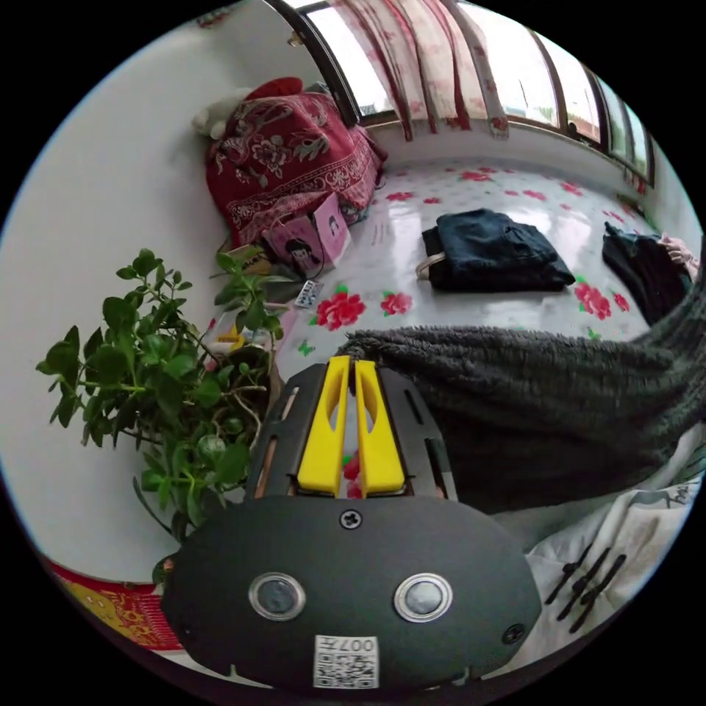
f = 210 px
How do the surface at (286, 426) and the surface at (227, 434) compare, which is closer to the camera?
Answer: the surface at (286, 426)
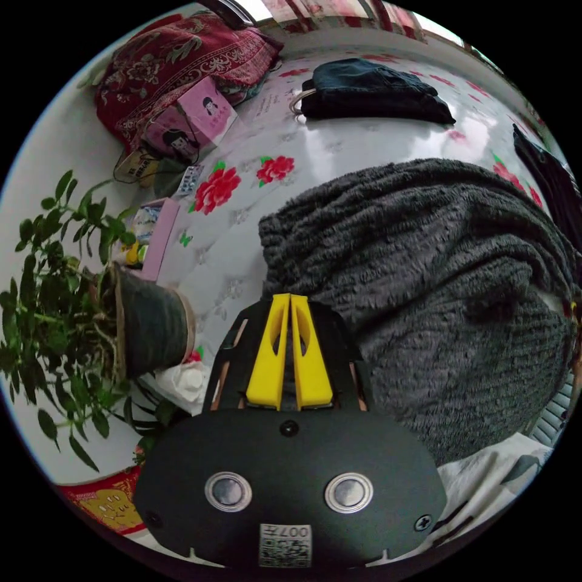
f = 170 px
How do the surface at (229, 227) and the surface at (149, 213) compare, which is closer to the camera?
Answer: the surface at (229, 227)
